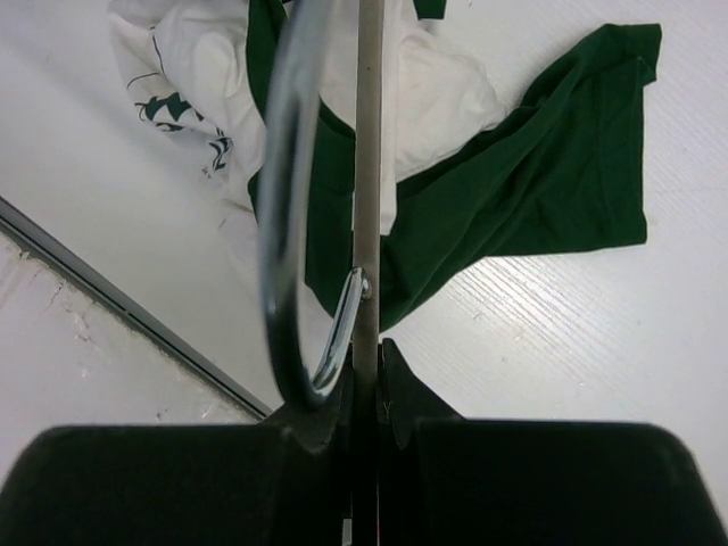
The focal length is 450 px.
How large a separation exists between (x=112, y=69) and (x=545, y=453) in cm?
39.9

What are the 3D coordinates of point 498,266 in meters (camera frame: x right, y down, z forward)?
(0.096, -0.007, 0.334)

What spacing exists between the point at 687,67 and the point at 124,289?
1.472ft

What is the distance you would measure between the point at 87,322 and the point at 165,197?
115mm

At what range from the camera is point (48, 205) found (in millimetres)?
343

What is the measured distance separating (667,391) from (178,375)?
37.6 cm

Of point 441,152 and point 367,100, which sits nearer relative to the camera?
point 367,100

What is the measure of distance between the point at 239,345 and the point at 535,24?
32.2 centimetres

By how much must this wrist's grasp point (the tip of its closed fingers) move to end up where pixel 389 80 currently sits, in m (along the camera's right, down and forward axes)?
(0.013, -0.128, 0.090)

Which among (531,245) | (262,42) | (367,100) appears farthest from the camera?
(531,245)

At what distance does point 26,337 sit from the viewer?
0.35m

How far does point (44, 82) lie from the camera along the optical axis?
334 mm

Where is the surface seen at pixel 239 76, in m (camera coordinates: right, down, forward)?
(-0.076, -0.116, 0.259)

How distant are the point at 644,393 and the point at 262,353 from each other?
29.5 cm

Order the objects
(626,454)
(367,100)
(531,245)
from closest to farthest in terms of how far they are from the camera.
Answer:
(626,454), (367,100), (531,245)

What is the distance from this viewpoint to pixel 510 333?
338 mm

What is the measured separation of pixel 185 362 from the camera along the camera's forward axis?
35.0 cm

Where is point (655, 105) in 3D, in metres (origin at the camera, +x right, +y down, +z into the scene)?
(0.206, -0.123, 0.318)

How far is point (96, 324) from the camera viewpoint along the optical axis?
34.4 cm

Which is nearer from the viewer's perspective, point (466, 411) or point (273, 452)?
point (273, 452)

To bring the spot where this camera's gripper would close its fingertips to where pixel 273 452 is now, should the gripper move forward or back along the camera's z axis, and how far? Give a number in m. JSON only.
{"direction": "back", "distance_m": 0.114}

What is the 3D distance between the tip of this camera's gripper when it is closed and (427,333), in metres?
0.20

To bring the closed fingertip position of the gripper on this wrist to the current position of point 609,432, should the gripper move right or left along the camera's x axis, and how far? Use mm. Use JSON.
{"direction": "right", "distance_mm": 20}

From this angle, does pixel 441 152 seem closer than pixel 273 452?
No

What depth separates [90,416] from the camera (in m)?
0.35

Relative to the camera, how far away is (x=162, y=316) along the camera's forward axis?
1.145 ft

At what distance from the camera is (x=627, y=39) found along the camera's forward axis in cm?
29.9
